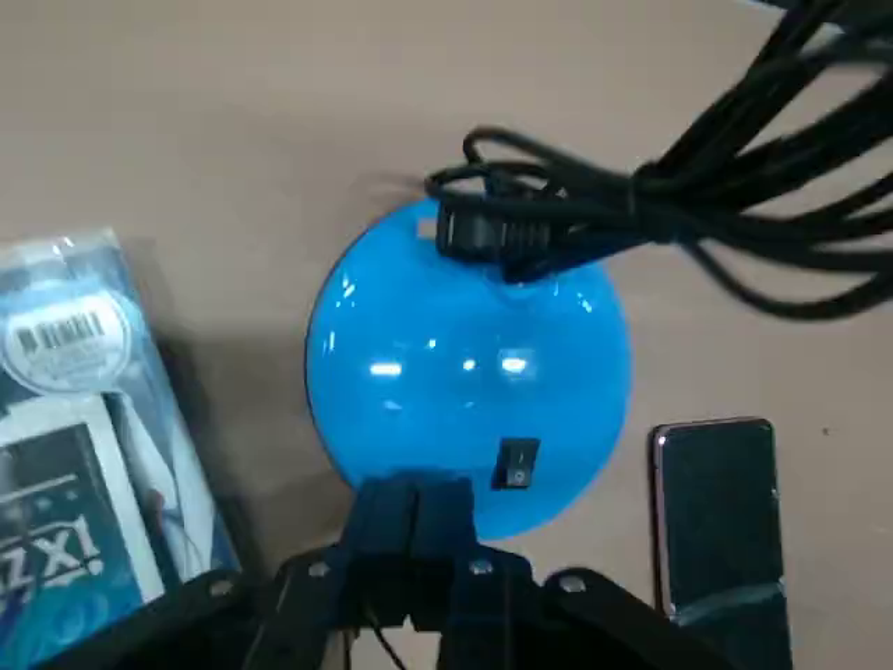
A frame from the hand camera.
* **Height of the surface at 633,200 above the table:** 105 millimeters.
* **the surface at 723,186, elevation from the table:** 123 millimeters.
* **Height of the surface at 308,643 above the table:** 124 millimeters.
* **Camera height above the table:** 205 millimeters.
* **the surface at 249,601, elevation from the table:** 105 millimeters.
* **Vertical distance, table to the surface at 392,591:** 96 millimeters.
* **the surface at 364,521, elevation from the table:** 85 millimeters.
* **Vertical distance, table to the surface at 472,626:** 128 millimeters.
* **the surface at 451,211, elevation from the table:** 53 millimeters.
